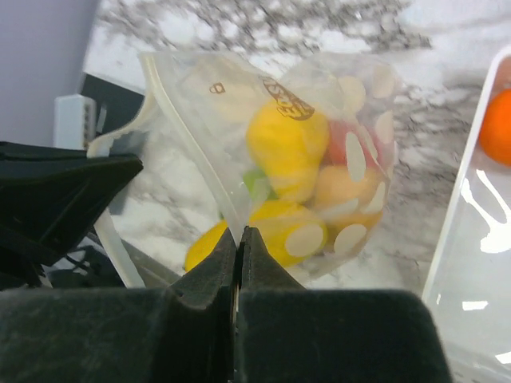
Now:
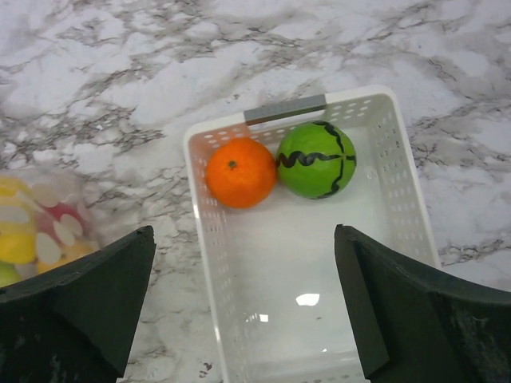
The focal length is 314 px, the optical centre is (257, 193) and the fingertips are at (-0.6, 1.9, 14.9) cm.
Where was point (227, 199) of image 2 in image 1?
[503, 151]
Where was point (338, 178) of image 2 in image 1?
out of view
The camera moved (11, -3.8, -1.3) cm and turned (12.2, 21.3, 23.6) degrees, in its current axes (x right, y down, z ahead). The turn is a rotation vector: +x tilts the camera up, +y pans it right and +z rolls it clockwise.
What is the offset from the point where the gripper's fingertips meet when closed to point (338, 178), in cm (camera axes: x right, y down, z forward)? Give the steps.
Match in image 1: out of view, so can't triangulate
Depth ≈ 29.7 cm
Right of the camera = (x − centre x) × depth ÷ focal length = (338 − 257) × 29.7 ÷ 314 = 7.7 cm
Down from the camera = (y − centre y) × depth ÷ focal length = (178 − 193) × 29.7 ÷ 314 = -1.4 cm
From the fingertips = (right, down, depth) − fingertips = (7.7, -1.4, 29.7) − (-0.6, 1.9, 14.9) = (8.3, -3.3, 14.8) cm
Between the fingers? no
